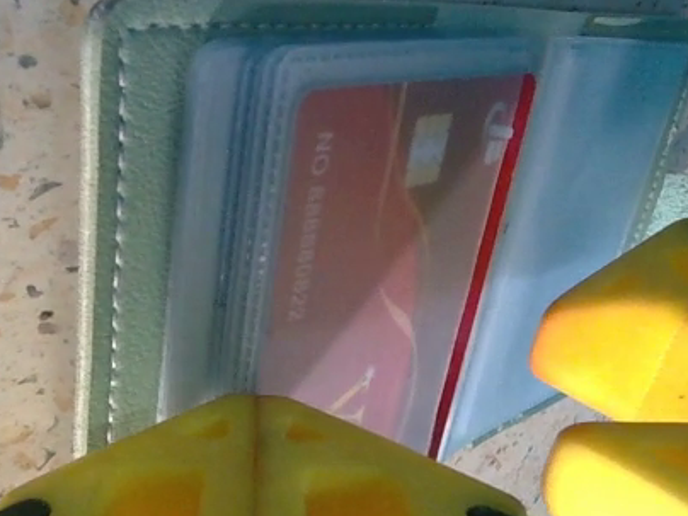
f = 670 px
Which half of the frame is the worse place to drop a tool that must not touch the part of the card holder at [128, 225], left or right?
left
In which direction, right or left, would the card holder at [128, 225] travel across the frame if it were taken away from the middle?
left
